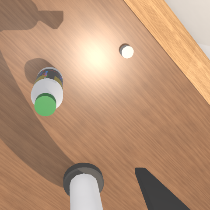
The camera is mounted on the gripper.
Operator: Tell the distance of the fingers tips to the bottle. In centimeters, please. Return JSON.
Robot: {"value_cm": 20.0}
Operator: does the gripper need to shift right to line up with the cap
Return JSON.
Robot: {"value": true}
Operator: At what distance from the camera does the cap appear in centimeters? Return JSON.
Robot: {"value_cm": 42.7}
